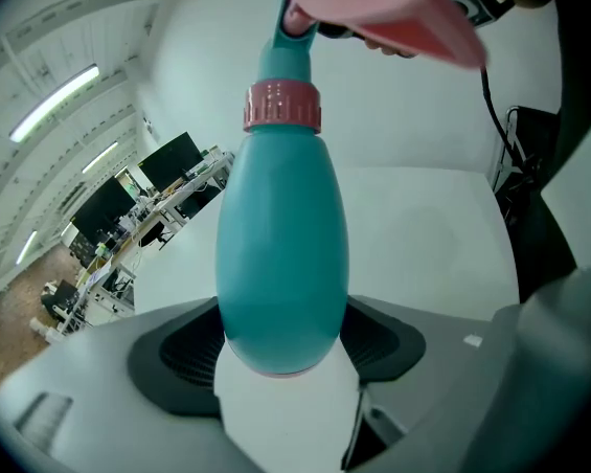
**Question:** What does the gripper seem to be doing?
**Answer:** Gripping a teal spray bottle

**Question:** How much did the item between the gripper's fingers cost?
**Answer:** Can't tell from the photo

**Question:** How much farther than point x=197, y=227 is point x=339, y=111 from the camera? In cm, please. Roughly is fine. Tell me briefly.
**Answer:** Roughly 31 centimetres farther from the camera.

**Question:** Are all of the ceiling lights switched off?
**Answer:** No, some are lit

